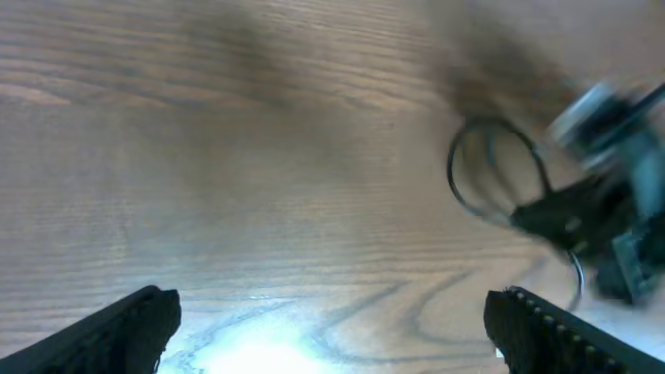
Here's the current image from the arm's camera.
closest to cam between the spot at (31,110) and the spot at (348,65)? spot at (31,110)
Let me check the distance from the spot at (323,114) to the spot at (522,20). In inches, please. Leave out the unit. 12.6
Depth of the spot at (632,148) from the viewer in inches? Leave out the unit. 8.1
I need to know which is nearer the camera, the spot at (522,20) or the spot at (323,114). spot at (323,114)
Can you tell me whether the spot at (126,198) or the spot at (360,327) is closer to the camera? spot at (126,198)
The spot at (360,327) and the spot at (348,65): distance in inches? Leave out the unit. 10.4
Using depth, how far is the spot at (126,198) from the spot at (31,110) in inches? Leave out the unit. 3.9
